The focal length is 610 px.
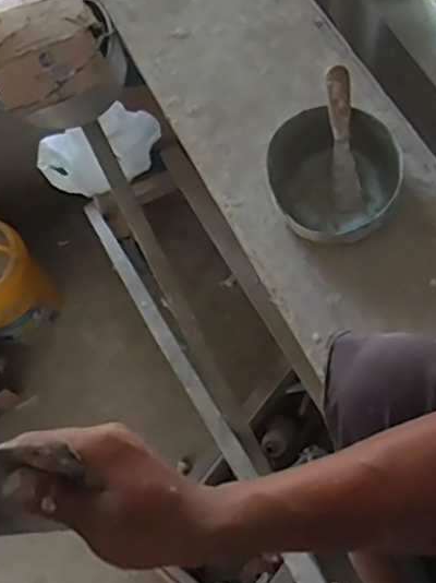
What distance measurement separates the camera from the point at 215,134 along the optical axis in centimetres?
80.6

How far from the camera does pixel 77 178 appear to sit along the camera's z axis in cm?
123.5

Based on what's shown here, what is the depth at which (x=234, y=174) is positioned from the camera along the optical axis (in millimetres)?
786

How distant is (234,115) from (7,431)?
5.294ft

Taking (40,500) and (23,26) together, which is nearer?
(40,500)

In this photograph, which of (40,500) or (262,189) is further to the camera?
(262,189)

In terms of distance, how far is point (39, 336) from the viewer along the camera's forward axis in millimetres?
2189

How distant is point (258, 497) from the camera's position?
369 mm

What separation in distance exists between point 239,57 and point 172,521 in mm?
681

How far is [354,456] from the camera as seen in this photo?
371 millimetres

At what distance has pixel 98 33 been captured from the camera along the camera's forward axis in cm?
90.6

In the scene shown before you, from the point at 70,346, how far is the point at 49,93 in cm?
141.9

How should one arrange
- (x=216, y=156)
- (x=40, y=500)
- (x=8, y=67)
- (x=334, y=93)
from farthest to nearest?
1. (x=8, y=67)
2. (x=216, y=156)
3. (x=334, y=93)
4. (x=40, y=500)

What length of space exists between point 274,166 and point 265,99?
0.15 meters

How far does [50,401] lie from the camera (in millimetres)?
2195

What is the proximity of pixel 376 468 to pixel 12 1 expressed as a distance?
891 millimetres

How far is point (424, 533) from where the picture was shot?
36.2 centimetres

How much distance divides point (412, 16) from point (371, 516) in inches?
63.28

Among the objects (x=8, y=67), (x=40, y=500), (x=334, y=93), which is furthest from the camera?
(x=8, y=67)

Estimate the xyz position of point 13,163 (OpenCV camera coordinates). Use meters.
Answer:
(-0.599, -0.391, 2.006)

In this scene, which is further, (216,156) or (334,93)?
(216,156)

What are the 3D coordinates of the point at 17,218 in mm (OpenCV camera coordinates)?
(-625, -236, 2136)

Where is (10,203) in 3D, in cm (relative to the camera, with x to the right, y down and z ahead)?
(-63.6, -28.0, 209.8)
